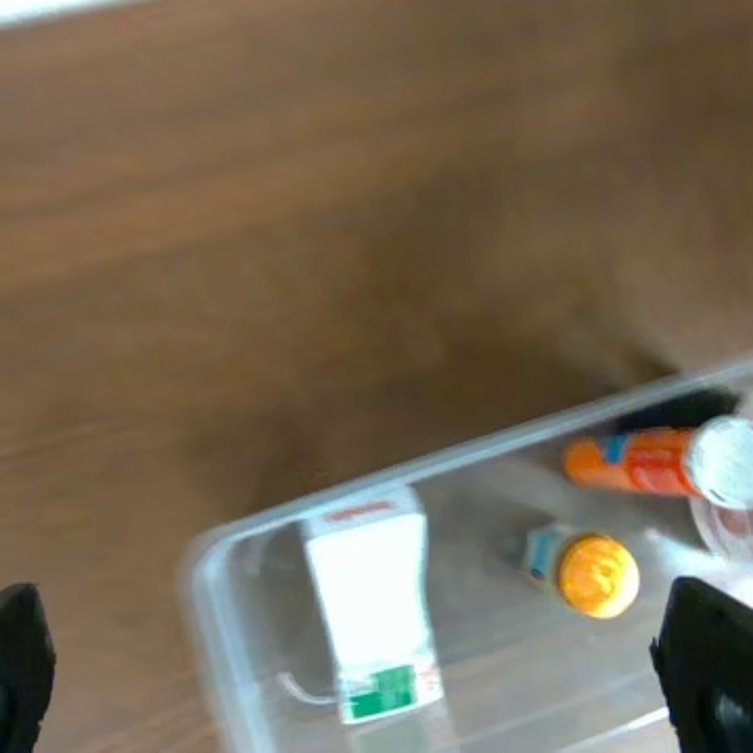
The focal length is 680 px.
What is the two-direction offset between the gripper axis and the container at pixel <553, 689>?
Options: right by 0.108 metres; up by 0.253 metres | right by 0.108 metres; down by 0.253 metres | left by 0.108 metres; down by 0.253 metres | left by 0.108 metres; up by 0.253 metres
right by 0.108 metres; down by 0.253 metres
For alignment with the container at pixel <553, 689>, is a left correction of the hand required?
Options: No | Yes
No
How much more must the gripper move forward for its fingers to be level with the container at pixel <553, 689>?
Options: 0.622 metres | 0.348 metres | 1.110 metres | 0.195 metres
0.195 metres
